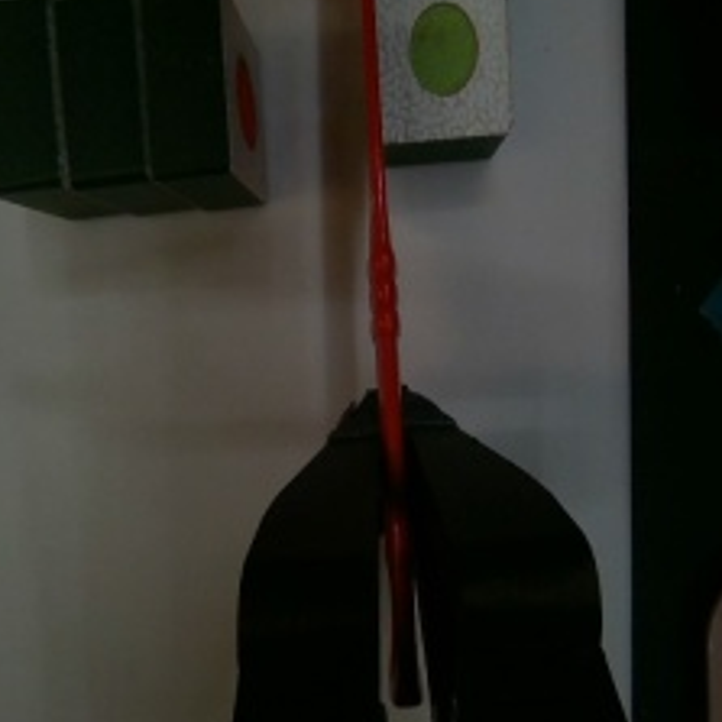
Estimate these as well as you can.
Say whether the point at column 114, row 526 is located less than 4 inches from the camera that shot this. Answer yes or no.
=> No
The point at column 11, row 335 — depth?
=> ~7.2 inches
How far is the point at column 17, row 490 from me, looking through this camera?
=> ~7.2 inches
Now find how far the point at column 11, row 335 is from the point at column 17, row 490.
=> ~1.7 inches
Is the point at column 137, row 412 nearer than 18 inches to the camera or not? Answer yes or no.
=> Yes
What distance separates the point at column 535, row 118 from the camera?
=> ~6.6 inches
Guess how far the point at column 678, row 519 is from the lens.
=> ~6.5 inches
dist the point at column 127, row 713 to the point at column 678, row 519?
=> ~7.9 inches
